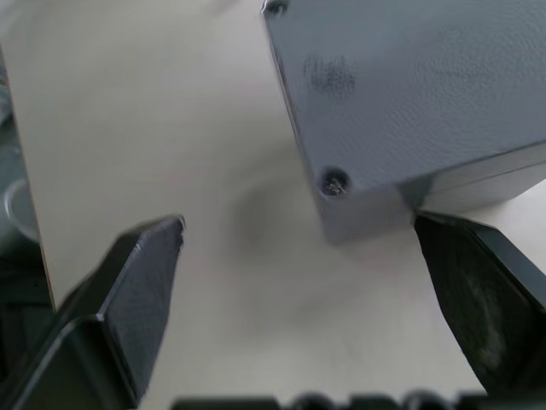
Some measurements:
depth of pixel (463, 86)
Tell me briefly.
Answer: Somewhere near 8.4 cm.
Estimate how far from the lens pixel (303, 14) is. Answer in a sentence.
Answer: It's 10.0 cm away.
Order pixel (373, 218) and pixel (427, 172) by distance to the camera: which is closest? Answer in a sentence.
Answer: That's pixel (427, 172).
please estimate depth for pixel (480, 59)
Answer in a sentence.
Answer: I'd estimate 8.5 cm.
